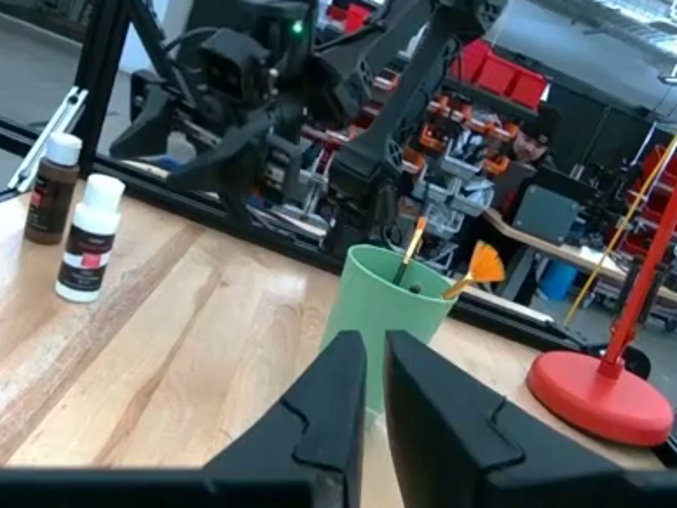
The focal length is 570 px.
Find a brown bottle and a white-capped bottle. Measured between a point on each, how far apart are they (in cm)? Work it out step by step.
Brown bottle: at (56, 177), depth ≈ 49.4 cm
White-capped bottle: at (95, 226), depth ≈ 42.8 cm
Offset across the image ≈ 7.5 cm
Depth offset = 49.4 - 42.8 = 6.6 cm
Distance = sqrt(offset across the image^2 + depth offset^2) = sqrt(7.5^2 + 6.6^2) = 10.0 cm
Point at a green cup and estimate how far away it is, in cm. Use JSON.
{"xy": [377, 306], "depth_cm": 38.8}
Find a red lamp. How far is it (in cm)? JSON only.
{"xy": [602, 400], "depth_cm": 57.5}
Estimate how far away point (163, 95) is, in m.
0.49
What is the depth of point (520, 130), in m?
2.23
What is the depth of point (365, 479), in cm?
37.9
